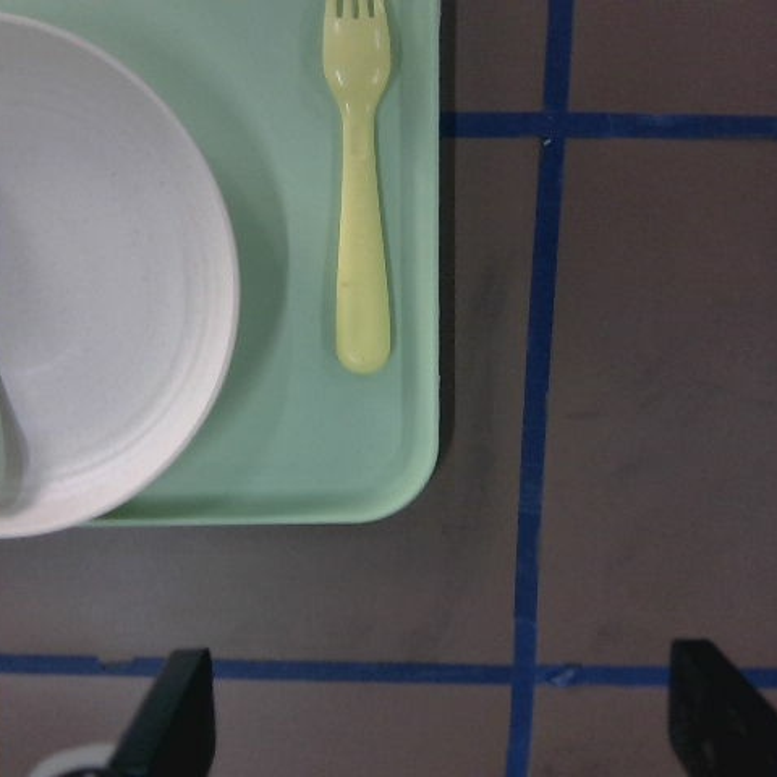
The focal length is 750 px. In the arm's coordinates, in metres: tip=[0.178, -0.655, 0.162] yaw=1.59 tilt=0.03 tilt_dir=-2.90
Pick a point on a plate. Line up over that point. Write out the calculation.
Plate: pixel (102, 275)
Where the gripper would land: (414, 497)
Offset right in the picture ≈ -0.125 m
Offset up in the picture ≈ 0.095 m
Picture right, in the arm's axes = (cos(yaw), sin(yaw)) = (cos(1.59), sin(1.59)) = (-0.019, 1.000)
Picture up, in the arm's axes = (-sin(yaw), cos(yaw)) = (-1.000, -0.019)
Move = offset right * picture right + offset up * picture up = -0.125 * (-0.019, 1.000) + 0.095 * (-1.000, -0.019) = (-0.093, -0.127) m
Target = tip + move = (0.178, -0.655) + (-0.093, -0.127) = (0.085, -0.782) m
Length of the move = sqrt((-0.093)^2 + (-0.127)^2) = 0.157 m
Already lined up (within 0.02 m)? 0.157 >= 0.02, so no
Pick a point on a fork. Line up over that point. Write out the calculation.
Fork: pixel (363, 196)
Where the gripper would land: (414, 497)
Offset right in the picture ≈ -0.019 m
Offset up in the picture ≈ 0.123 m
Picture right, in the arm's axes = (cos(yaw), sin(yaw)) = (cos(1.59), sin(1.59)) = (-0.019, 1.000)
Picture up, in the arm's axes = (-sin(yaw), cos(yaw)) = (-1.000, -0.019)
Move = offset right * picture right + offset up * picture up = -0.019 * (-0.019, 1.000) + 0.123 * (-1.000, -0.019) = (-0.123, -0.021) m
Target = tip + move = (0.178, -0.655) + (-0.123, -0.021) = (0.055, -0.676) m
Length of the move = sqrt((-0.123)^2 + (-0.021)^2) = 0.125 m
Already lined up (within 0.02 m)? 0.125 >= 0.02, so no
